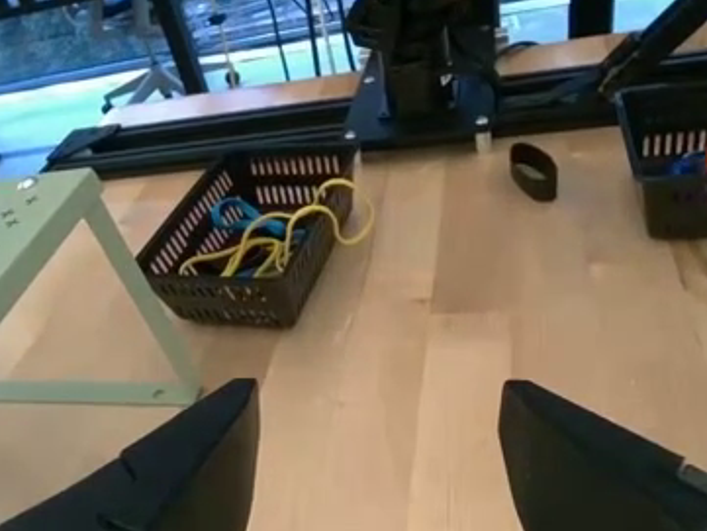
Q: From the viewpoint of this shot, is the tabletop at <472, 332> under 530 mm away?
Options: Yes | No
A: Yes
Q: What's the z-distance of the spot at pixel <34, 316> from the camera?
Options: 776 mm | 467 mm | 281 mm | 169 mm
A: 467 mm
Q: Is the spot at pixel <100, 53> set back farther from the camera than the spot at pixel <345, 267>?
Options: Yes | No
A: Yes
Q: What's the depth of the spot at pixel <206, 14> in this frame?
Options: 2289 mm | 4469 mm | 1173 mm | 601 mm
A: 2289 mm
